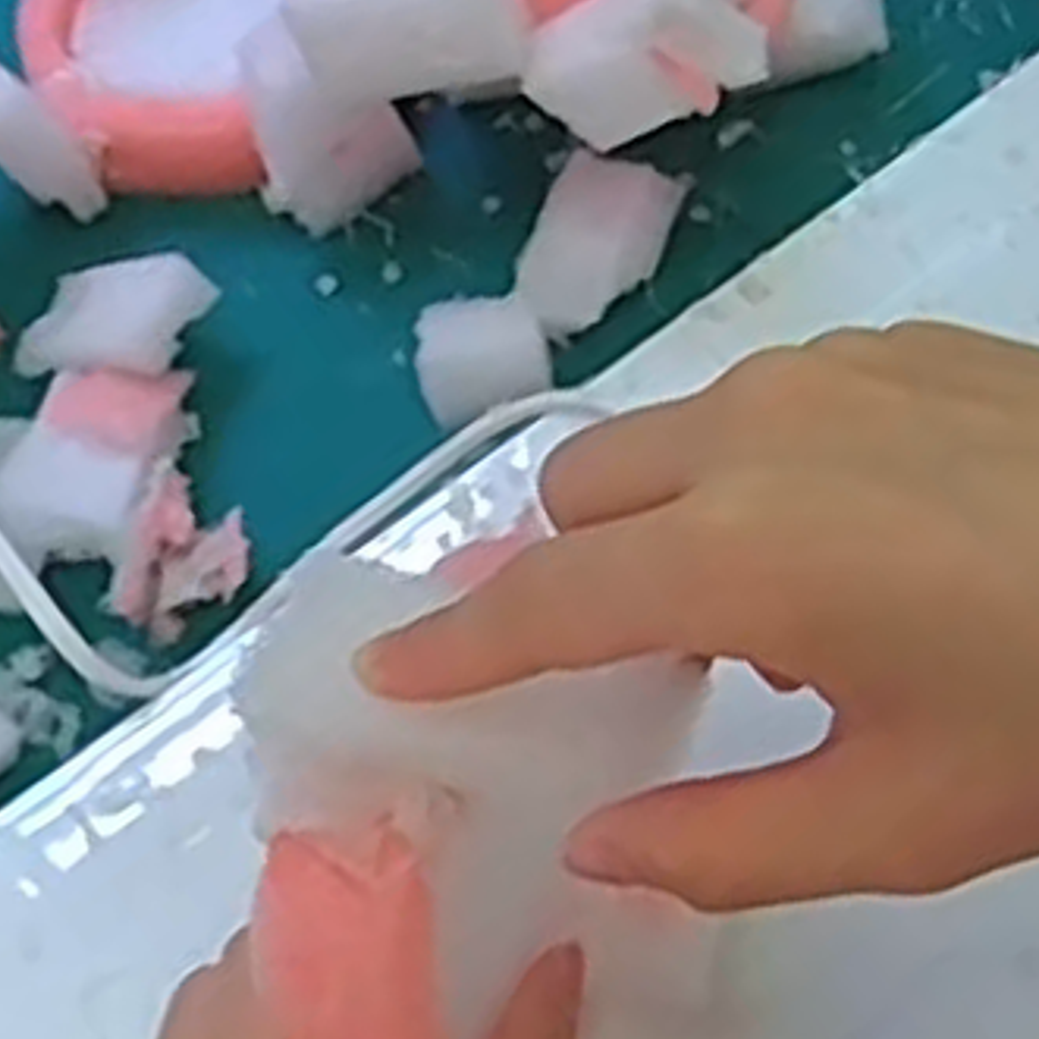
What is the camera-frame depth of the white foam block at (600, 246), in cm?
45.7
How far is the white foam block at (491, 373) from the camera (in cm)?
43.5
